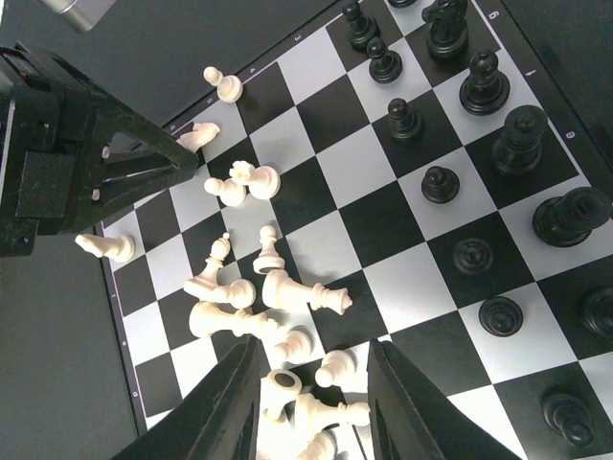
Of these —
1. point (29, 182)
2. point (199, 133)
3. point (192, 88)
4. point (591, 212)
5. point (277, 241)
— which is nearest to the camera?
point (591, 212)

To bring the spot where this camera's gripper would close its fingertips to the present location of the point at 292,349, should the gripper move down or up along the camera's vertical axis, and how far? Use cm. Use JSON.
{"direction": "down", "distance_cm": 2.3}

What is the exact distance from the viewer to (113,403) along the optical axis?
258 mm

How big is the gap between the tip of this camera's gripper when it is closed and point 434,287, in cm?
8.6

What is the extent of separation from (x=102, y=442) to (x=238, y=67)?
26.8 centimetres

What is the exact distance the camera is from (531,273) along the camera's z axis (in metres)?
0.147

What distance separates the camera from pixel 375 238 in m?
0.175

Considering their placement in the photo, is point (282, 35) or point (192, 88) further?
point (192, 88)

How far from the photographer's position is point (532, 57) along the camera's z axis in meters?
0.155

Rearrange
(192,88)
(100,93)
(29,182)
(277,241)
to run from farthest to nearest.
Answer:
(192,88) > (277,241) > (100,93) > (29,182)

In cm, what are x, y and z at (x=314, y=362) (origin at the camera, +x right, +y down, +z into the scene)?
(0.6, 6.4, 18.2)

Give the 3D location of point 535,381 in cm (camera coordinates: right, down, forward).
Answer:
(9.0, 5.8, 14.3)

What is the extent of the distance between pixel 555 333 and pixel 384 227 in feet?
0.257

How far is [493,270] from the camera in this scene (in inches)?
6.00

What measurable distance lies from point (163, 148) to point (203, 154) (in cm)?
3.5

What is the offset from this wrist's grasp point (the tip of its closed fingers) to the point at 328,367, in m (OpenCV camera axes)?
(0.008, 0.025, 0.065)

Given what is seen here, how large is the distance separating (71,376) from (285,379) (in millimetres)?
200

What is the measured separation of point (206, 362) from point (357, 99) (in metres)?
0.163

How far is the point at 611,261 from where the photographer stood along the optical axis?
13.6 cm

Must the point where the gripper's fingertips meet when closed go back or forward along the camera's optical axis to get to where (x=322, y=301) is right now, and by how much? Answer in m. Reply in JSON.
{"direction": "forward", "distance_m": 0.076}

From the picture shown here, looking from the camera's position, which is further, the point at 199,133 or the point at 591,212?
the point at 199,133

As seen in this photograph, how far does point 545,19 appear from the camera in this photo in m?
0.167

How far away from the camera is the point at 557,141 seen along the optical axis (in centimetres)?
14.7

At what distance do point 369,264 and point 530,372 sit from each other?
2.99 inches

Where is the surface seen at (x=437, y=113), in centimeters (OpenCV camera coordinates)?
(6.1, -5.3, 16.9)

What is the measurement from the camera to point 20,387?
12.03 inches

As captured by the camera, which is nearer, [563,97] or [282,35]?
[563,97]
